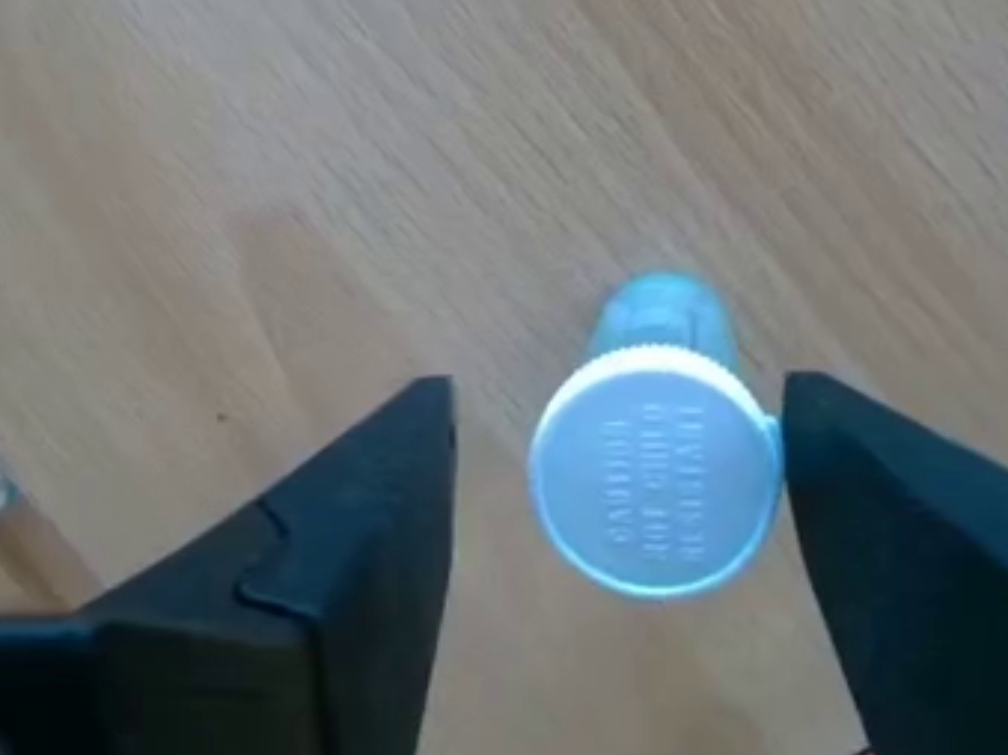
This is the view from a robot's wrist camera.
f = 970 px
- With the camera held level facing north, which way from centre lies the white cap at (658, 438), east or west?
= east
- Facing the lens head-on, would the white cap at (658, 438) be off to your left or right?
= left
